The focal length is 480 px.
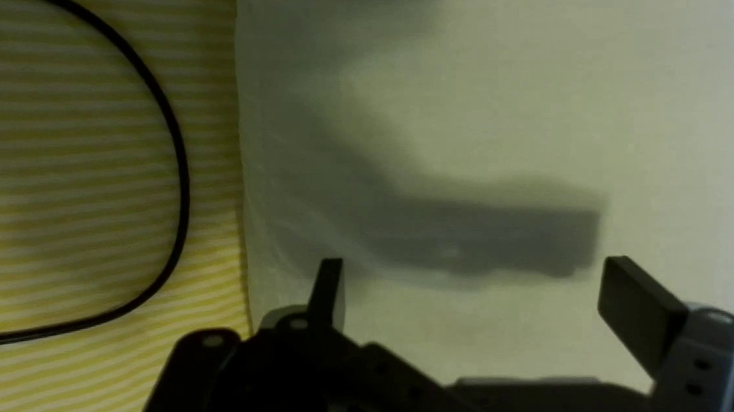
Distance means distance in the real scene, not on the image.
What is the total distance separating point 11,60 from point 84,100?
3.0 centimetres

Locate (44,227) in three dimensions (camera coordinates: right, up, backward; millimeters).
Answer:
(-153, -11, -235)

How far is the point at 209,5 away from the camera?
0.819ft

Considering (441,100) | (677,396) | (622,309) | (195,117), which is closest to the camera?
(677,396)

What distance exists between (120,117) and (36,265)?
82 mm

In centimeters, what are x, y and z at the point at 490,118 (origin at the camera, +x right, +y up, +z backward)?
(5.3, 3.8, -20.5)

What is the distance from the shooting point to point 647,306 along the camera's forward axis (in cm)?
12.8

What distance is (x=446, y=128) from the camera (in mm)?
205

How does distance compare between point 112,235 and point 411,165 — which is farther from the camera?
point 112,235

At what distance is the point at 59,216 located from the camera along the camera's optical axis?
0.24m

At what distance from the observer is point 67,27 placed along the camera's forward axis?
0.22 m

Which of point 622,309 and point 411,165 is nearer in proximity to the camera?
point 622,309

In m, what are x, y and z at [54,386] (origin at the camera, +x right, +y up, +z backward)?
(-0.164, -0.095, -0.257)

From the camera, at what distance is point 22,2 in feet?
0.69

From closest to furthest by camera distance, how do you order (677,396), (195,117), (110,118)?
(677,396) → (110,118) → (195,117)

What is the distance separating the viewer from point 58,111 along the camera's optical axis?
0.23 metres

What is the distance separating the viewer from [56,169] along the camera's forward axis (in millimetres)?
231

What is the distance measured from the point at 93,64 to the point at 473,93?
0.572 ft

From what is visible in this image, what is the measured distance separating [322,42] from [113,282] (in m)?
0.17

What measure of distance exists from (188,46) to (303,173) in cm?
9.7

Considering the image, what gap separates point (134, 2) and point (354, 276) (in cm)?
16.5

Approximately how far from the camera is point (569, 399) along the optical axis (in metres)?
0.09

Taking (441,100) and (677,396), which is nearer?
(677,396)
